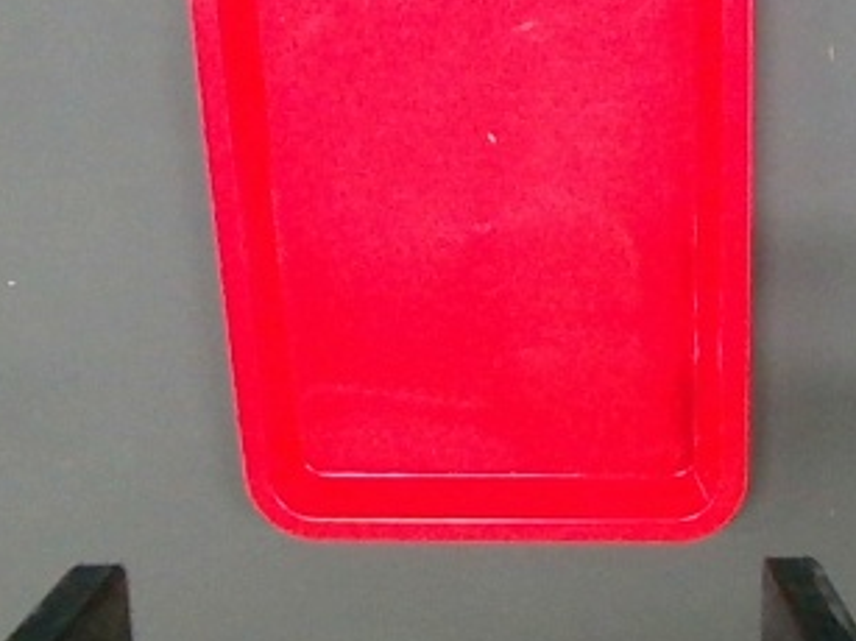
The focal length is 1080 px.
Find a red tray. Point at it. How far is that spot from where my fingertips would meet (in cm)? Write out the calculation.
Where the fingertips would meet: at (451, 632), depth ≈ 16.4 cm
Red tray: at (475, 98), depth ≈ 54.0 cm
Forward = object depth − fingertip depth = 54.0 − 16.4 = 37.6 cm
Right of the fingertips ≈ -1.1 cm
Down from the fingertips ≈ -12.5 cm
Total distance = √(forward² + right² + down²) = √(37.6² + (-1.1)² + (-12.5)²) = 39.6 cm
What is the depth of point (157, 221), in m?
0.571
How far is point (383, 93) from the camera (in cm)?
54.3
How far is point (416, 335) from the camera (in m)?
0.574
